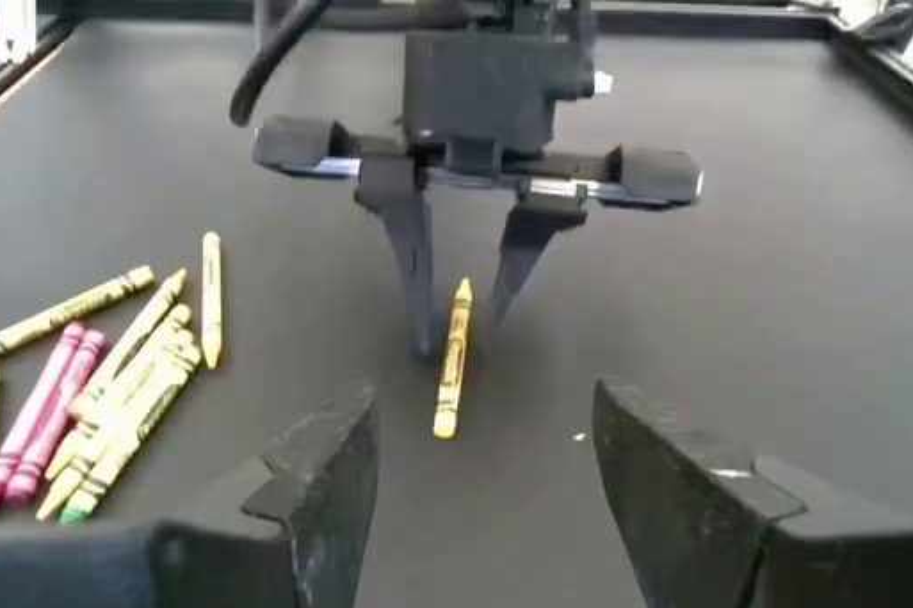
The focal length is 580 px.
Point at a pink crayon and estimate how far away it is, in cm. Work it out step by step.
Location: (45, 443)
Edge pixels: (15, 502), (99, 333)
Span in the image = √((99 - 15)² + (502 - 333)²) = 189 px
Actual span ≈ 7.9 cm
Distance from the camera = focal length · actual span / span in the image = 580 · 7.9 / 189 = 24.2 cm
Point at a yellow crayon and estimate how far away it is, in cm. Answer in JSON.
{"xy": [32, 328], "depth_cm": 26.5}
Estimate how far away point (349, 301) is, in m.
0.292
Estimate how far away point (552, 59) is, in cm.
17.2
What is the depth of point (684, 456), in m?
0.073
